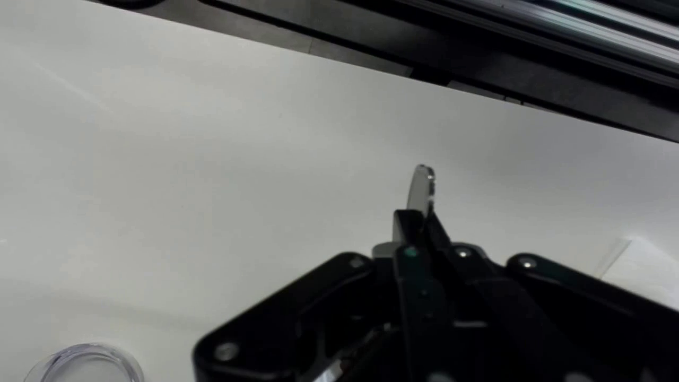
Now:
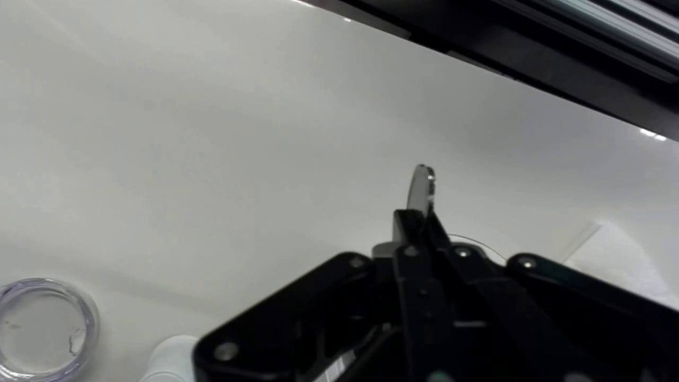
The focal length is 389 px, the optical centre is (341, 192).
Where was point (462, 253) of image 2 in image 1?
on the gripper
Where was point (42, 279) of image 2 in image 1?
[87, 344]
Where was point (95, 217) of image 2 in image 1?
[133, 279]
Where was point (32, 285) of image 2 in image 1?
[79, 351]
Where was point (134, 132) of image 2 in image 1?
[163, 195]
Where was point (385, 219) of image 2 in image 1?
hidden
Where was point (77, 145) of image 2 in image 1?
[112, 212]
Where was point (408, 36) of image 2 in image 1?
[409, 72]
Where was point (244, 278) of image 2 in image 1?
hidden
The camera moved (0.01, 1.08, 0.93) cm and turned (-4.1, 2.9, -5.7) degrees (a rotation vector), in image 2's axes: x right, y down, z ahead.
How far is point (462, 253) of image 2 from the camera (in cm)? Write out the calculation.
Match in image 1: it moves with the camera, so can't triangulate
Depth ≈ 12.6 cm
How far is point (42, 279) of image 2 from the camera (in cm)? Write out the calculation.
Match in image 1: (87, 344)
Lens distortion: small
Corrected for the turn = (87, 344) rotated by (4.1, -2.9, 5.7) degrees = (51, 291)
Parallax in y = 291 − 279 = 12 px
Pixels from centre = 291 − 192 = 99 px
Depth = (focal length × move down − pixels from centre × move ahead) / parallax = (389 × 1.08 − 99 × 0.93) / 12 = (420.12 − 92.07) / 12 = 328.05 / 12 = 27.3 cm
